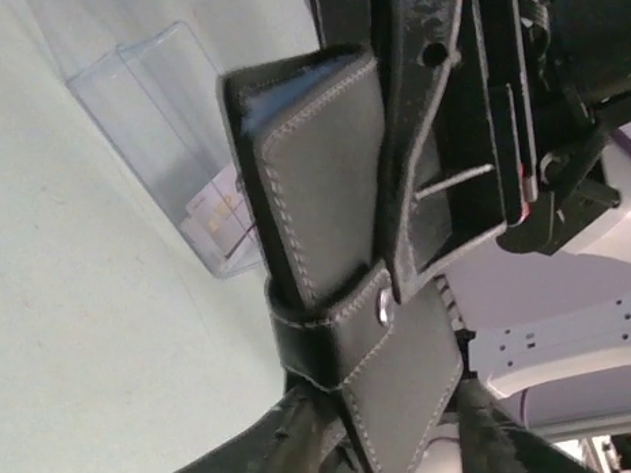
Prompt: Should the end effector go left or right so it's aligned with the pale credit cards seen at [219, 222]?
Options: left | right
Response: left

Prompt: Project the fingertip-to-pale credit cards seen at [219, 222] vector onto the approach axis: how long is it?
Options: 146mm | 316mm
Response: 316mm

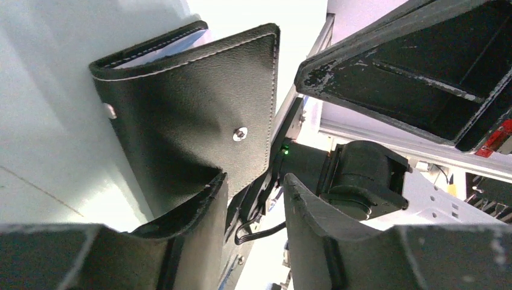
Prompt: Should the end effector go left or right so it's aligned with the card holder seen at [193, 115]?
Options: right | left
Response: left

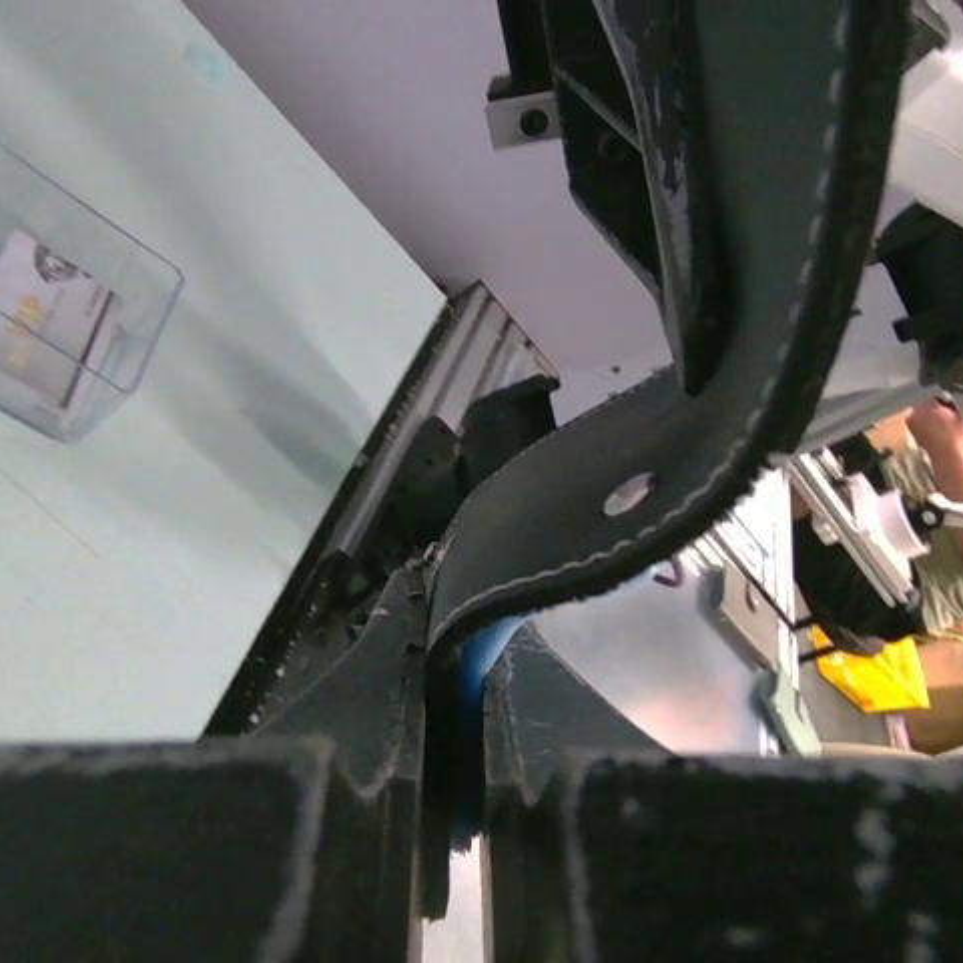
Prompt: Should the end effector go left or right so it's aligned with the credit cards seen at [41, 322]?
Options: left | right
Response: left

